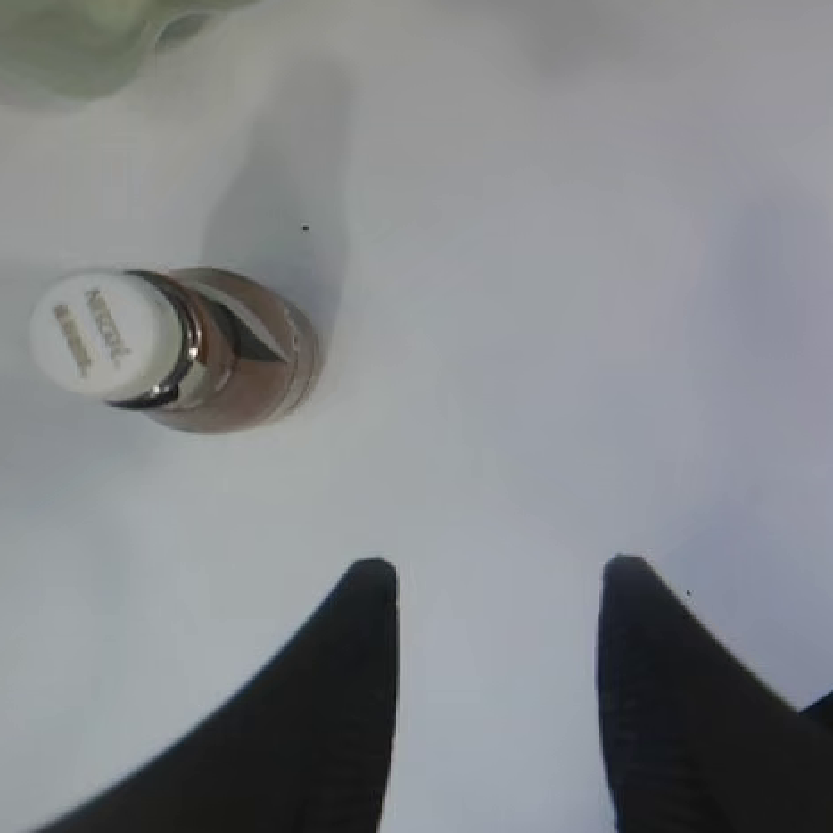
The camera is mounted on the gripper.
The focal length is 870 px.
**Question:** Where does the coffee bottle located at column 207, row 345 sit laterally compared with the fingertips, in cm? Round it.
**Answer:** 8 centimeters to the left.

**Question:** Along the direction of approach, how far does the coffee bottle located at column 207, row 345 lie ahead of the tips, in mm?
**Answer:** Looks like 128 millimeters.

